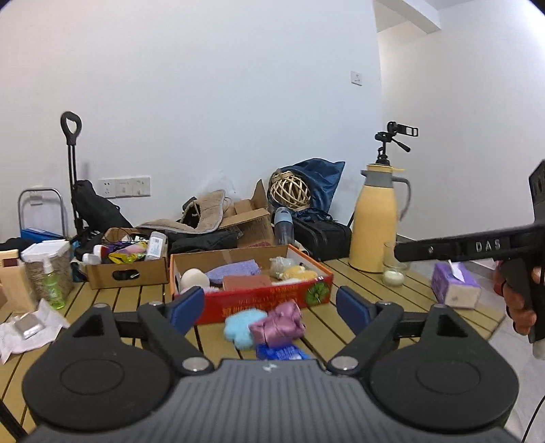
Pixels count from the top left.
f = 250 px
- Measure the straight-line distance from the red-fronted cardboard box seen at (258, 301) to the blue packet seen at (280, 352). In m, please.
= 0.132
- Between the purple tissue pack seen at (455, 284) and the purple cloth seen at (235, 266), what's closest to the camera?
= purple tissue pack
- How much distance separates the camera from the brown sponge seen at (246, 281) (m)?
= 0.498
